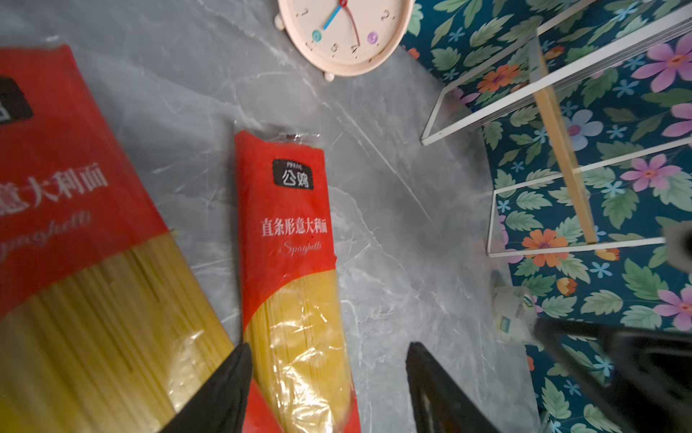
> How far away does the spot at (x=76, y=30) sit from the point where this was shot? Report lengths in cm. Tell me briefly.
About 14.6 centimeters from the camera.
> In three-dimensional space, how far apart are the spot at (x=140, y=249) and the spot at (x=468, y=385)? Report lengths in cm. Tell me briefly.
I get 44.5 centimeters.
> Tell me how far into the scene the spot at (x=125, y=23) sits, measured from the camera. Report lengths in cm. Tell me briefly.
It's about 16.4 centimeters away.
